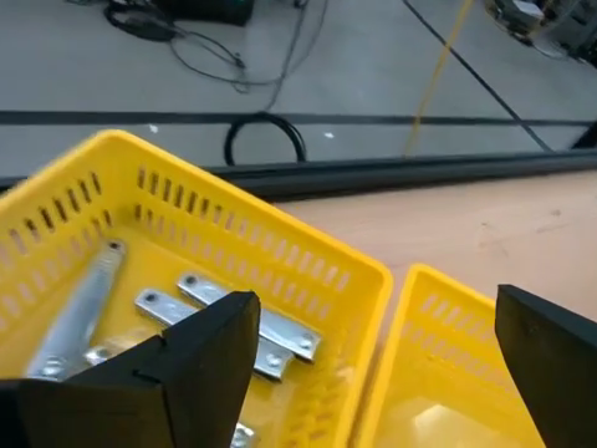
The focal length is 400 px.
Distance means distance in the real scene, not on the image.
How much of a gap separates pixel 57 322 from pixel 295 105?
180.7cm

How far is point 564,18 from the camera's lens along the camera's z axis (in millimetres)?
3627

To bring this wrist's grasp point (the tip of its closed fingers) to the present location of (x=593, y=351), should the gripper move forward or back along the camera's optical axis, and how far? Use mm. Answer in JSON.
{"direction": "back", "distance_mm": 42}

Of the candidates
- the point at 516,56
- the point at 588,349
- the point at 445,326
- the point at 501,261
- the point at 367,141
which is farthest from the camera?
the point at 516,56

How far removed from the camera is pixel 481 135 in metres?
2.194

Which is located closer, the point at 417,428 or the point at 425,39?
the point at 417,428

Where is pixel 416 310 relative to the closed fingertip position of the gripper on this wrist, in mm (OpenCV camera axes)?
(41, 26, 101)

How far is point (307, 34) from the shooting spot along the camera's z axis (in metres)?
2.403

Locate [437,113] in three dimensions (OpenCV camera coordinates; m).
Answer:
(0.781, -0.618, 2.198)

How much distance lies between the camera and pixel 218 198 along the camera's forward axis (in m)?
0.198

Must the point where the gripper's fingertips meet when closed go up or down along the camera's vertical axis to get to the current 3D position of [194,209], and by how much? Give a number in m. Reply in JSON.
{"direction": "up", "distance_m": 0.027}

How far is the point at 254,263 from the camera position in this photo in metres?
0.213

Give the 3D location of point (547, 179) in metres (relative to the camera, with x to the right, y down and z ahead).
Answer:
(0.264, -0.047, 0.401)

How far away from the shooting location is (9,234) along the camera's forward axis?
165mm

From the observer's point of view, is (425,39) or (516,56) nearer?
(425,39)

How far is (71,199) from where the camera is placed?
0.620ft

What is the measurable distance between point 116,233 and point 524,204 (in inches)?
13.26

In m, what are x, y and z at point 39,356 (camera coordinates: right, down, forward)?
(-0.106, 0.054, 0.175)

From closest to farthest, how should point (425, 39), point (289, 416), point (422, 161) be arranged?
point (289, 416)
point (422, 161)
point (425, 39)

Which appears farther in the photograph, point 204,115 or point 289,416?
point 204,115

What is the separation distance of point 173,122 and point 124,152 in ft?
4.927

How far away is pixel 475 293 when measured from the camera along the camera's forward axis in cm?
19.4

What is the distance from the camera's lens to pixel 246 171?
10.06 inches

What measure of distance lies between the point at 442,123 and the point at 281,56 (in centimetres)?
93.7

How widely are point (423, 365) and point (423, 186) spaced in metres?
0.158

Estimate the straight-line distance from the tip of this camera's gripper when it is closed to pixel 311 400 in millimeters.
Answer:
93
